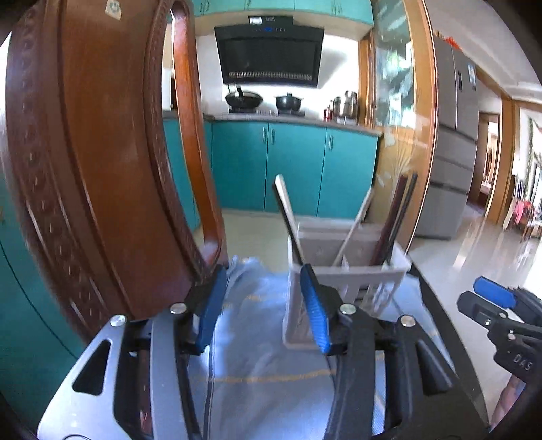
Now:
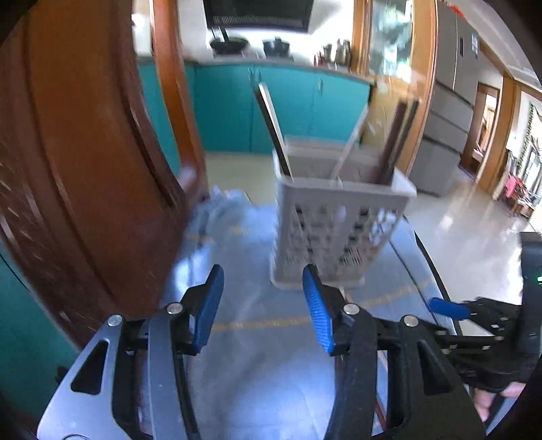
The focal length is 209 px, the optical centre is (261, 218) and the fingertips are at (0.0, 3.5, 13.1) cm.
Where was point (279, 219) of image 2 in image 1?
[291, 296]
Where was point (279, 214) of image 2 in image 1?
[291, 292]
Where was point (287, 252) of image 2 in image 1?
[297, 320]
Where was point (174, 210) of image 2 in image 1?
[198, 280]
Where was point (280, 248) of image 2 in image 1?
[292, 317]
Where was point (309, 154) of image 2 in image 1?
[318, 237]
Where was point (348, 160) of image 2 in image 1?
[353, 240]
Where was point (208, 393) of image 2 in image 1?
[223, 432]
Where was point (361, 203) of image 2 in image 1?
[361, 281]
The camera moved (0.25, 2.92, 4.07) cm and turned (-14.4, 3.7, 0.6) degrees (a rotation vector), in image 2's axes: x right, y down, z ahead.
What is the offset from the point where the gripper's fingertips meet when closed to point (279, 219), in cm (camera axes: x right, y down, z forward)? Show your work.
Match in image 1: (291, 296)
Lens distortion: too large to triangulate
Depth by eye ≈ 19.9 cm
Right of the camera = (x - centre x) * depth / focal length = (279 - 261) * 19.9 / 209 = 1.7 cm
Down from the camera = (y - centre y) * depth / focal length = (219 - 218) * 19.9 / 209 = 0.1 cm
Offset = (right, down, depth) - fingertips = (1.7, 0.1, 19.9) - (0.0, 3.5, 13.1) = (1.7, -3.4, 6.8) cm
Between the fingers? no
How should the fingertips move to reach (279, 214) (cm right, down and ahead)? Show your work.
Match in image 1: (291, 292)
Lens distortion: too large to triangulate
Depth by eye ≈ 19.4 cm
Right of the camera = (x - centre x) * depth / focal length = (279 - 261) * 19.4 / 209 = 1.7 cm
Down from the camera = (y - centre y) * depth / focal length = (214 - 218) * 19.4 / 209 = -0.4 cm
Offset = (right, down, depth) - fingertips = (1.7, -0.4, 19.4) - (0.0, 3.5, 13.1) = (1.7, -3.9, 6.3) cm
Between the fingers? no
